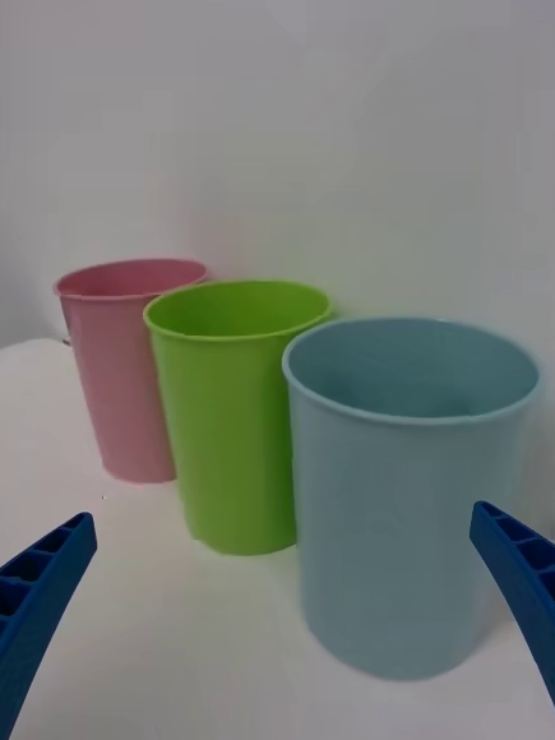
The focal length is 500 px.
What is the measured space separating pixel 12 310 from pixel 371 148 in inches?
39.07

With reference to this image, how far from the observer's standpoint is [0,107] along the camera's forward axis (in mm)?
830

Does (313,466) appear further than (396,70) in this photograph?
No

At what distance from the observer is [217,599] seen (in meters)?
0.428

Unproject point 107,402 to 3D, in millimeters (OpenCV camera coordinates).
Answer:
(-182, 35, 539)

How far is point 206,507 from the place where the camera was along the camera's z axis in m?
0.463

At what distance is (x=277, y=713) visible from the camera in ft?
1.108

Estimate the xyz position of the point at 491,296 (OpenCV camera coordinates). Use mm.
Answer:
(167, -57, 390)

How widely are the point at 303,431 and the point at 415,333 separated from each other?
136 mm

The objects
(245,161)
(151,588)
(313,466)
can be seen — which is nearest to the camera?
(313,466)

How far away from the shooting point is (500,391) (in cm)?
34.4

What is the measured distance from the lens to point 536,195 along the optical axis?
0.346 meters

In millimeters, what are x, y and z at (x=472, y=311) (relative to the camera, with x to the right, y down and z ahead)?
(158, -47, 404)

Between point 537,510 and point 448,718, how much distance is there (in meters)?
0.184

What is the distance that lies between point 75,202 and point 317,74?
487 mm

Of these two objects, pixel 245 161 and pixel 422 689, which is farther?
pixel 245 161

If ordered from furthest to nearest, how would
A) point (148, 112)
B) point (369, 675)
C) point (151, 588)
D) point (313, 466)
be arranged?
point (148, 112)
point (151, 588)
point (369, 675)
point (313, 466)

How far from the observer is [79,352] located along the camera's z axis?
52.9cm

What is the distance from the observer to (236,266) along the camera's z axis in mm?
574

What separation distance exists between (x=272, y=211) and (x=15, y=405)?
1.717ft

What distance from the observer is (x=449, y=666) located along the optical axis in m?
0.358

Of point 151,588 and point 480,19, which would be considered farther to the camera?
point 151,588

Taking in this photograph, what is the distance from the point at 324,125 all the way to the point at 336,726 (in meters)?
0.466
